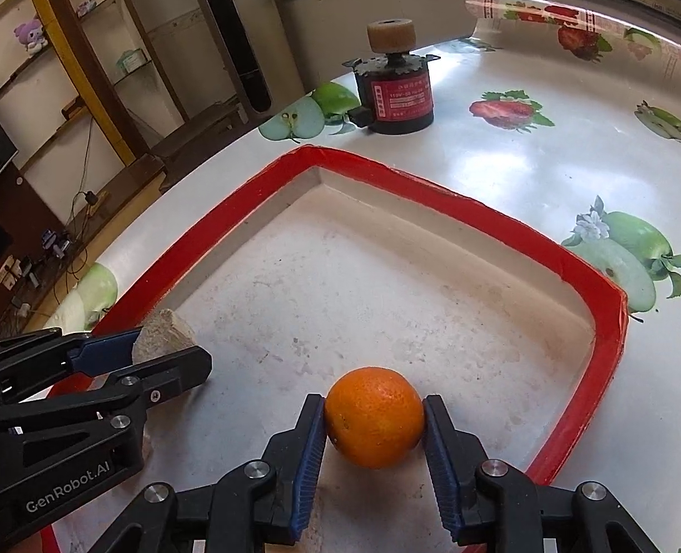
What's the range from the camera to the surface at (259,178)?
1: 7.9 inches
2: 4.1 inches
1
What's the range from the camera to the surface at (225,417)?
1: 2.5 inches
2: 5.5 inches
2
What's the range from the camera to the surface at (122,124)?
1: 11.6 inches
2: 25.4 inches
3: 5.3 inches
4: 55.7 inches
4
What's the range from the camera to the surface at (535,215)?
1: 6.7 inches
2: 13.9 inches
1
